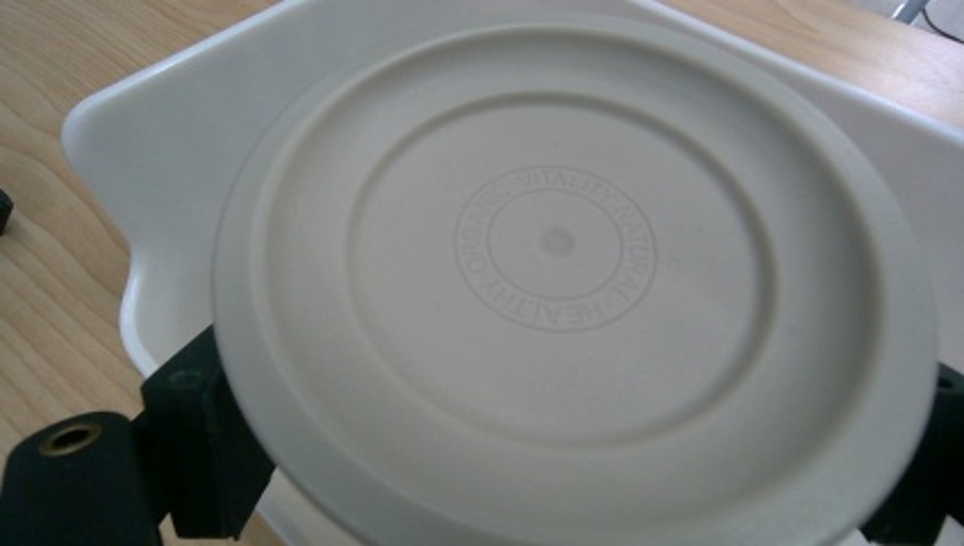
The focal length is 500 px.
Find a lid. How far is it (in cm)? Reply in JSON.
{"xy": [574, 312], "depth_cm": 7.5}
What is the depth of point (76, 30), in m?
0.264
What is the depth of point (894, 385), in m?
0.061
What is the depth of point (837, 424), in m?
0.060
